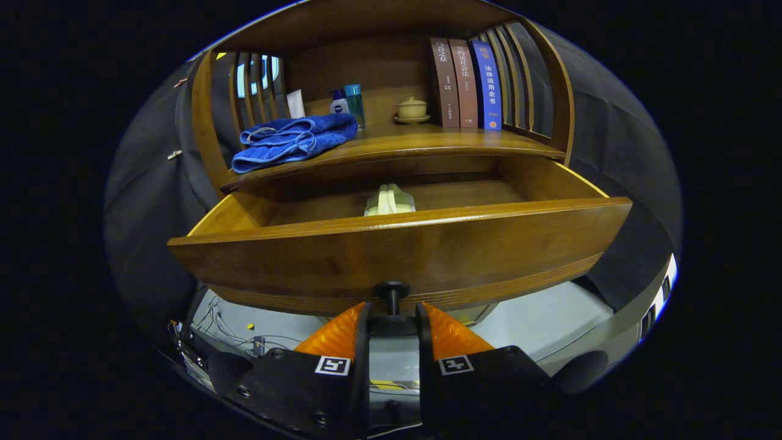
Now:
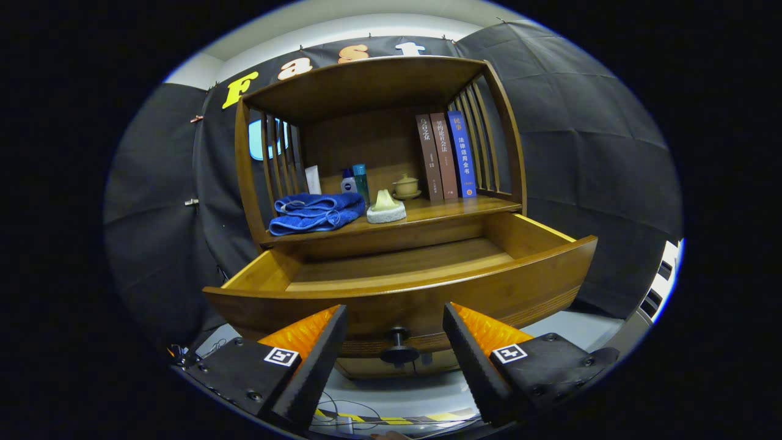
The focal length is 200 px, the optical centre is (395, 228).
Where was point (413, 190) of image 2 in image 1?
[421, 113]
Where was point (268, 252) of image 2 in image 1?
[231, 195]
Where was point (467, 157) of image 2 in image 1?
[494, 87]
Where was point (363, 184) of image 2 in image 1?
[358, 106]
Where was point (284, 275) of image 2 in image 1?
[253, 221]
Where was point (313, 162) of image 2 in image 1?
[297, 87]
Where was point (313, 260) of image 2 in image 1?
[291, 198]
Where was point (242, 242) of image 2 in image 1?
hidden
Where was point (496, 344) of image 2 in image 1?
on the gripper
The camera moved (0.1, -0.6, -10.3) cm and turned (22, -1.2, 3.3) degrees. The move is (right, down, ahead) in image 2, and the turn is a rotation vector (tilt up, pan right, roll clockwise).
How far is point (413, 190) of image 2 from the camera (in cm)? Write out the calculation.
Same point in image 1: (421, 113)
Lens distortion: too large to triangulate
Estimated depth ≈ 57.6 cm
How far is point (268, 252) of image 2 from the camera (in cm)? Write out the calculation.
Same point in image 1: (231, 195)
Lens distortion: too large to triangulate
Estimated depth ≈ 33.4 cm
